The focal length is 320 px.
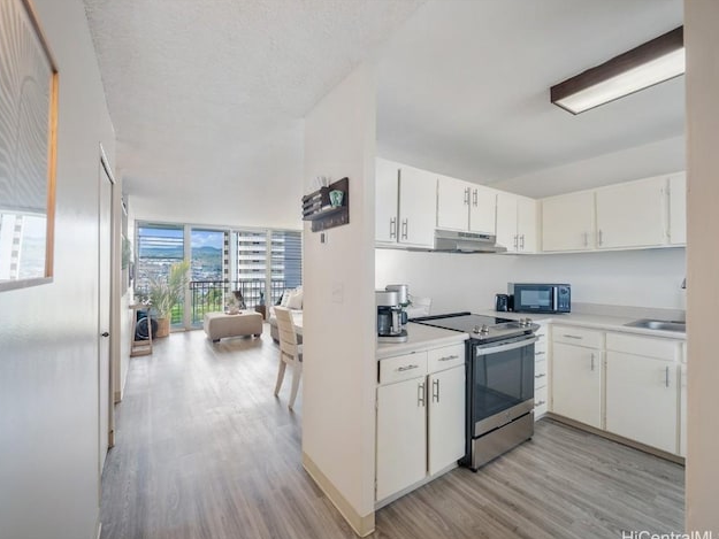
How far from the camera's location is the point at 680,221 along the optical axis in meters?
2.46

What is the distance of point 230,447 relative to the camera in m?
2.42

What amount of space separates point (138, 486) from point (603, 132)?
13.9ft

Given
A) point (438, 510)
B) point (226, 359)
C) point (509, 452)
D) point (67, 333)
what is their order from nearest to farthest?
point (67, 333), point (438, 510), point (509, 452), point (226, 359)

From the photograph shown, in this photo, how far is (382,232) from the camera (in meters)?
2.13

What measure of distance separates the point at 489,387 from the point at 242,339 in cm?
492

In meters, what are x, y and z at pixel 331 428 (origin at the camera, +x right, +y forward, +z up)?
(-0.16, 1.91, -0.95)

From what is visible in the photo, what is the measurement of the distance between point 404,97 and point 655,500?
9.47 feet

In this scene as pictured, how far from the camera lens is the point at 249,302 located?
793cm

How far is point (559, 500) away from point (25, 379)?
8.22 feet

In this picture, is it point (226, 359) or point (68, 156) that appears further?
point (226, 359)

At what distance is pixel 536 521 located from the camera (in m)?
1.71

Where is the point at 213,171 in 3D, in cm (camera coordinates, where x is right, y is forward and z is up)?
(-163, 357, 110)

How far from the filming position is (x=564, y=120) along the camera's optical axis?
7.90ft

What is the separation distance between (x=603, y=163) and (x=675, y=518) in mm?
2863

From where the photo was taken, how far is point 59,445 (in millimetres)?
971

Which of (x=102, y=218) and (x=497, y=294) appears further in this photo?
(x=497, y=294)

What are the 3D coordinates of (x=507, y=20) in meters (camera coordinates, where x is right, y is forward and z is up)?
(0.67, 1.44, 1.13)

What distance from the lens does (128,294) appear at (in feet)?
13.8

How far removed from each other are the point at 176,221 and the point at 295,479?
255 inches

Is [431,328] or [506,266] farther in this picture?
[506,266]

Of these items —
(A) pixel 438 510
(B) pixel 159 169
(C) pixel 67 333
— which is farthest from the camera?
(B) pixel 159 169

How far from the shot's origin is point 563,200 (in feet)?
10.4
